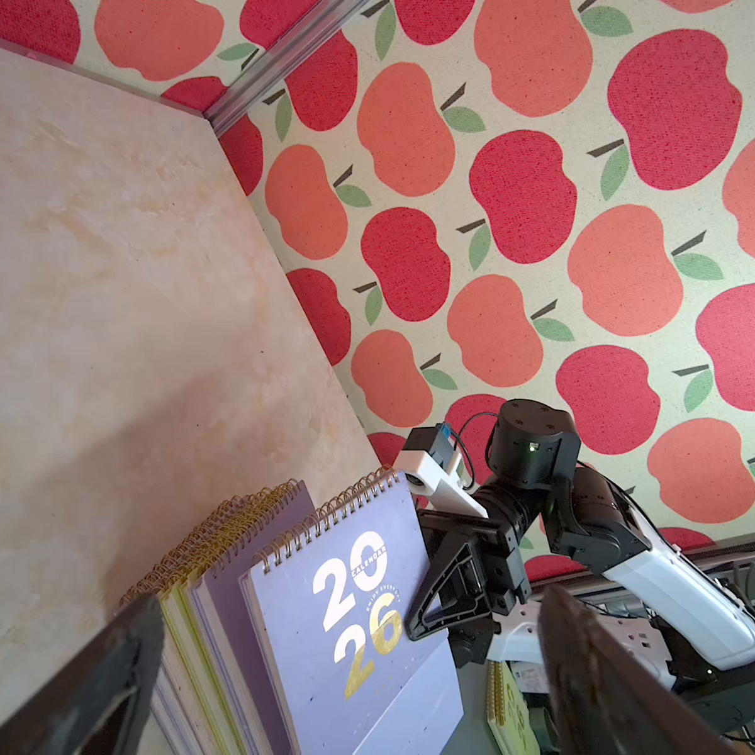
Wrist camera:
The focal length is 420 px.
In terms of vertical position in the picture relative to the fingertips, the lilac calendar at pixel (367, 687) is further down.
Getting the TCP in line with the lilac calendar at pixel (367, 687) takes 0.6 inches to the right and 8.6 inches down.
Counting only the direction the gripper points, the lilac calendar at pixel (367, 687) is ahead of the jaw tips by 3.9 inches.
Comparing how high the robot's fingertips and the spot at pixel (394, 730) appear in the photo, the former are higher.
